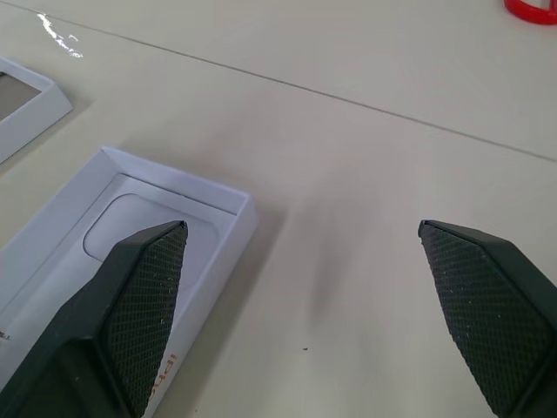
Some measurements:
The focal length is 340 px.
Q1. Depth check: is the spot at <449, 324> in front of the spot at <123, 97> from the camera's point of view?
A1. yes

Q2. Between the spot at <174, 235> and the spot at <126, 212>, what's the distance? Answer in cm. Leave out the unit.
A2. 13.4

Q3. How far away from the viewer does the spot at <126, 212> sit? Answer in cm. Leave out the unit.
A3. 20.9

